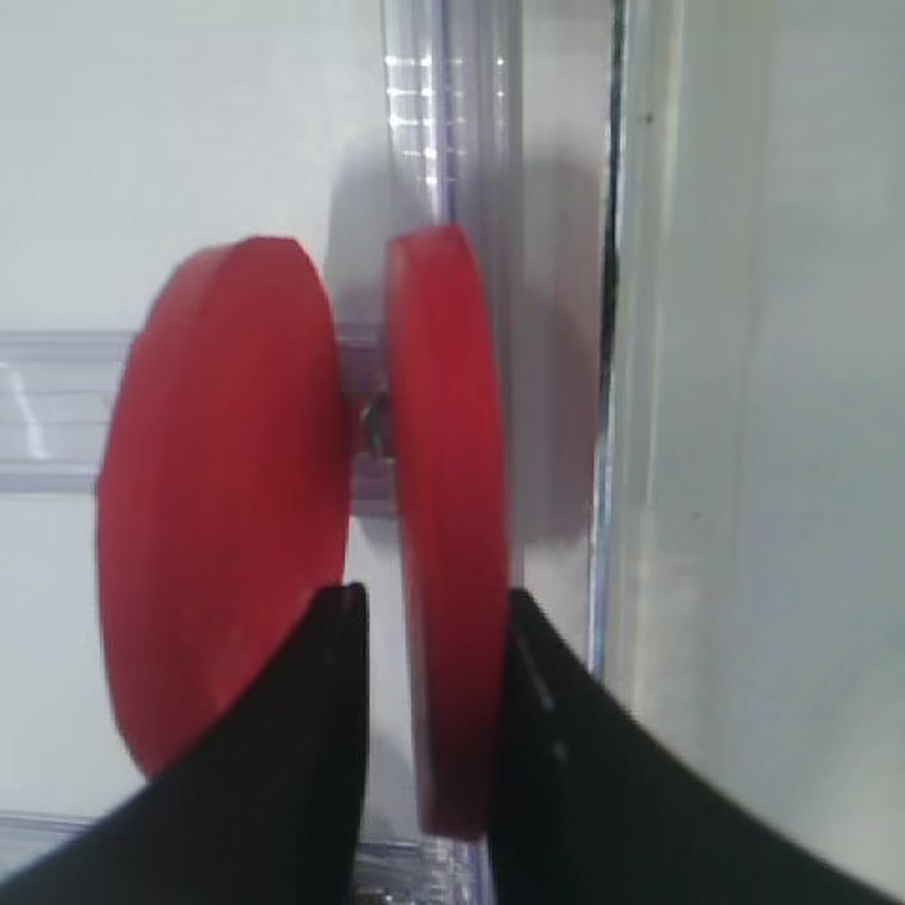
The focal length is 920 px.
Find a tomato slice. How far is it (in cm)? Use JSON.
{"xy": [445, 417], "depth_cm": 9.2}
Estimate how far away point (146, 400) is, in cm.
10.0
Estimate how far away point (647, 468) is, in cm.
17.3
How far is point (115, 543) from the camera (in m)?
0.096
